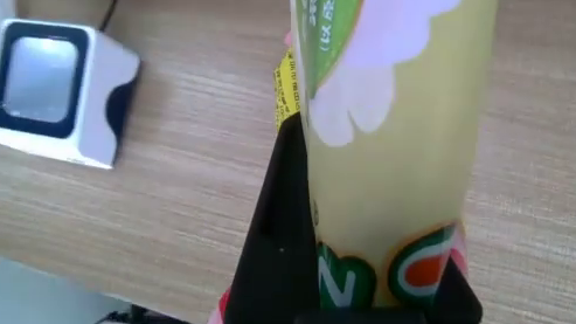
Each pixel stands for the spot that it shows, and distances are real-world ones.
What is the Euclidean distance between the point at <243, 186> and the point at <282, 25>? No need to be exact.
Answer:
about 0.15m
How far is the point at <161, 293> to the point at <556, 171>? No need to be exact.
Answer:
about 0.34m
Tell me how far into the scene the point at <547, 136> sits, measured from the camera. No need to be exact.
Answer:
about 0.30m
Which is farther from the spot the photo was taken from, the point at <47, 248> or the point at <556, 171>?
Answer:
the point at <47, 248>
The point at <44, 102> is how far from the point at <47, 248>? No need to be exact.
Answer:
about 0.14m
